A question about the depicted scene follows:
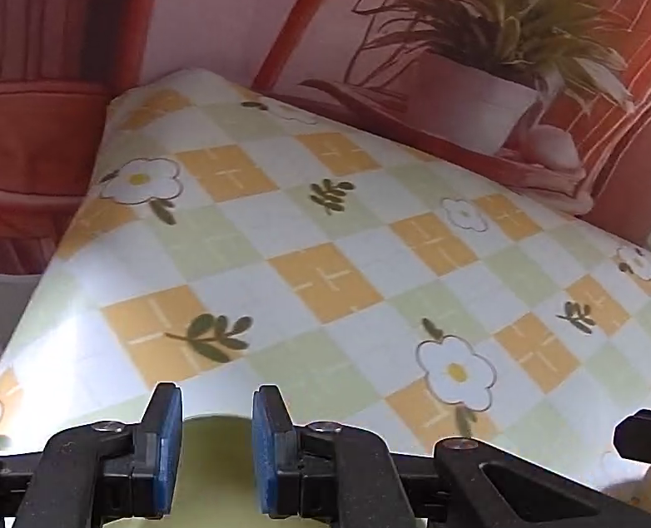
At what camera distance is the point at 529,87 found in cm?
60.4

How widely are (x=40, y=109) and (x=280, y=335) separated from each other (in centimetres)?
36.2

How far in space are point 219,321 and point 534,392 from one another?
0.21 metres

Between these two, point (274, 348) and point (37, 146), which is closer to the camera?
point (274, 348)

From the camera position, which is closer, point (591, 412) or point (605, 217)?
point (591, 412)

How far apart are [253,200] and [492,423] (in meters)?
0.21

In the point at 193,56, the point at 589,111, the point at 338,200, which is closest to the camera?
the point at 338,200

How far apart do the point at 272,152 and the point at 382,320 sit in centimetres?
16.7

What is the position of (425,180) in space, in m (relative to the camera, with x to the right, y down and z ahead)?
(0.087, -0.071, 0.526)

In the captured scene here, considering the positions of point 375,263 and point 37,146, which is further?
point 37,146

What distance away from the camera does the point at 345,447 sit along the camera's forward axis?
100 mm

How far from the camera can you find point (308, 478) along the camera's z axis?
0.10 metres

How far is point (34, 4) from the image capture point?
1.504 feet

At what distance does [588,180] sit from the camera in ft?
2.29

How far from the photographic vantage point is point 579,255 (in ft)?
1.76

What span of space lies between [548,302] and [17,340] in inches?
14.82

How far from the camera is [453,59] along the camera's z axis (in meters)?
0.58

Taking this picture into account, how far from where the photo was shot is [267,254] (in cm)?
38.8

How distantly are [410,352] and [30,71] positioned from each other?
417 millimetres

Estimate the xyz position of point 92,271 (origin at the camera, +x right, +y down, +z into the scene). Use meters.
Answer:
(-0.129, 0.004, 0.331)

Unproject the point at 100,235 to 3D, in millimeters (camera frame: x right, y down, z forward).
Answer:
(-134, -17, 355)

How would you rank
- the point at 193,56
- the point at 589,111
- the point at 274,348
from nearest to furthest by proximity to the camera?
the point at 274,348 → the point at 193,56 → the point at 589,111

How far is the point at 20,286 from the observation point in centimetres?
66.0
